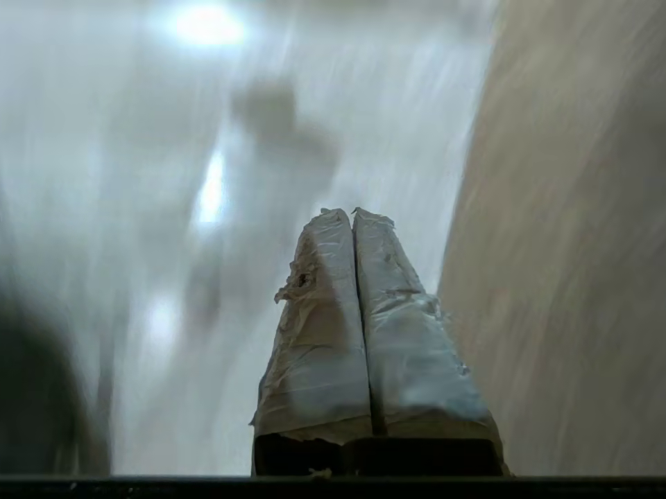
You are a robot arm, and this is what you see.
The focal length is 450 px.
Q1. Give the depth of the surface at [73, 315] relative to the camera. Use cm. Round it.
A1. 57 centimetres

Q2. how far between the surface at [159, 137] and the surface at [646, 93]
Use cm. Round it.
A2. 46 centimetres

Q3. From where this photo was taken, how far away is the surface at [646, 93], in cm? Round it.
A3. 34 centimetres

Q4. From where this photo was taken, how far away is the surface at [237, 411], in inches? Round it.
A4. 28 inches

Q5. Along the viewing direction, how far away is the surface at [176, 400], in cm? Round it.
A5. 67 centimetres

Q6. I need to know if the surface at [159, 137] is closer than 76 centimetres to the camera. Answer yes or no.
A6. yes

